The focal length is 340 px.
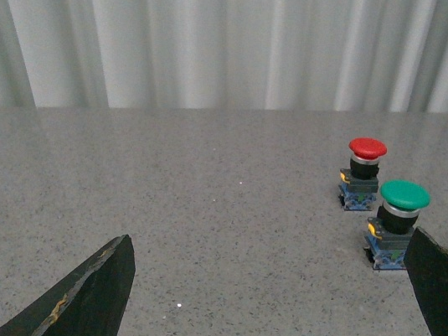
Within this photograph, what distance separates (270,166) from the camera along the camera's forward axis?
464mm

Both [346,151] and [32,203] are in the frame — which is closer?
[32,203]

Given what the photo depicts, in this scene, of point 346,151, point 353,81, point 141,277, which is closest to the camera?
point 141,277

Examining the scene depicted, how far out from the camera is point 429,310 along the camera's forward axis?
88mm

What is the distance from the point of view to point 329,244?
1.052 ft

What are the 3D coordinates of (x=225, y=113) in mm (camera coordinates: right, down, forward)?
(4, -108, 665)

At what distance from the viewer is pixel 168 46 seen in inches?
25.22

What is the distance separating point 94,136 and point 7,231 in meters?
0.249

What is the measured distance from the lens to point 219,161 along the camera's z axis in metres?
0.476

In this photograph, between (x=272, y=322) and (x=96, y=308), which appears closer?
(x=96, y=308)

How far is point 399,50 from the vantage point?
0.626m

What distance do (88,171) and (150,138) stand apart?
128 mm

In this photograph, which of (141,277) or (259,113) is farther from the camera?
(259,113)

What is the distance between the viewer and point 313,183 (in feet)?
1.392

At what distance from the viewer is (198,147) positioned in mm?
524

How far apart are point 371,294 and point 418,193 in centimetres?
9.2

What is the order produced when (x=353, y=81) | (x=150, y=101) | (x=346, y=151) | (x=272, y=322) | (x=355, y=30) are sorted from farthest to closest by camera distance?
(x=150, y=101) > (x=353, y=81) > (x=355, y=30) > (x=346, y=151) > (x=272, y=322)

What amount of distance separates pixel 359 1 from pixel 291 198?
1.338 feet

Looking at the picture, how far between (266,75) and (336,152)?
0.226 meters

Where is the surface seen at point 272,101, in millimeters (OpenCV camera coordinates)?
(97, -134, 668)

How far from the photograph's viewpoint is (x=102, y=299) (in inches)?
3.15

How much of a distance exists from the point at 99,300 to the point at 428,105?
0.765 metres

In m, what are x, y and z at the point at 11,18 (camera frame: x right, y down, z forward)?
(-0.391, -0.275, 0.627)
